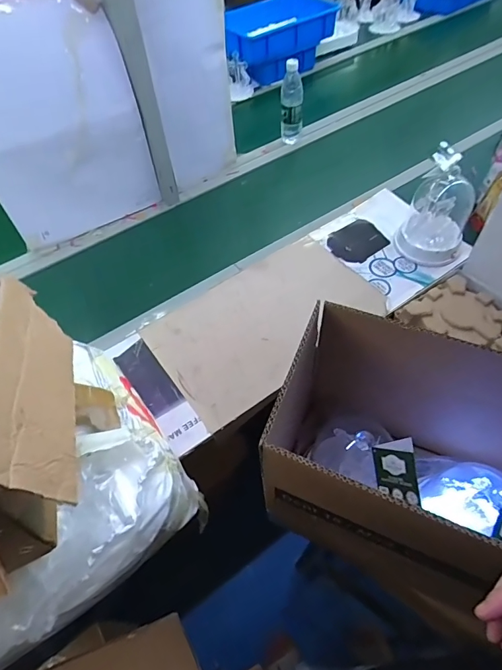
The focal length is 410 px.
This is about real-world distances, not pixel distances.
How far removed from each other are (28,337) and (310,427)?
0.47 m

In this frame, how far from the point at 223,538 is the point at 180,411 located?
0.67 meters

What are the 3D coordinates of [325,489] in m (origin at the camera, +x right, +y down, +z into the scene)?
(0.080, 0.165, 0.439)

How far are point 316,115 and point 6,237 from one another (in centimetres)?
136.3

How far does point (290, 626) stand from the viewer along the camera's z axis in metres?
1.20

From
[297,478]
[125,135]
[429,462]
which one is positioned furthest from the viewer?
[125,135]

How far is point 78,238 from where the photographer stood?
1127 millimetres

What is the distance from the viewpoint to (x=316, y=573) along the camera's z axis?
3.969ft

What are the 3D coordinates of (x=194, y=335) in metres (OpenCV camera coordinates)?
(-0.123, 0.001, 0.900)

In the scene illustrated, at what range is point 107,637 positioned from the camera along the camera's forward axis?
0.85 m

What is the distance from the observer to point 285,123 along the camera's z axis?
132.5cm

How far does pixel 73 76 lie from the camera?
89.4 cm

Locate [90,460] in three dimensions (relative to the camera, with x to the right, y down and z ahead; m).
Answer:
(-0.214, 0.166, 0.547)

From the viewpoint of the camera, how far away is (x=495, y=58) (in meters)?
1.46

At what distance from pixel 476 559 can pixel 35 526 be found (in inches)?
17.46

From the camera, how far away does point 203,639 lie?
119.7cm

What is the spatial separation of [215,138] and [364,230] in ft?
1.67

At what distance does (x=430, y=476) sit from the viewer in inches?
27.44

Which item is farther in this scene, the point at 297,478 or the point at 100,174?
the point at 100,174

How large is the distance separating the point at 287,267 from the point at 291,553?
85.4cm

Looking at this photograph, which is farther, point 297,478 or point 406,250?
point 406,250

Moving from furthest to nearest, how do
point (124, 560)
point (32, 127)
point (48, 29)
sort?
point (32, 127)
point (48, 29)
point (124, 560)

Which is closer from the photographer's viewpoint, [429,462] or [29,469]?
[29,469]
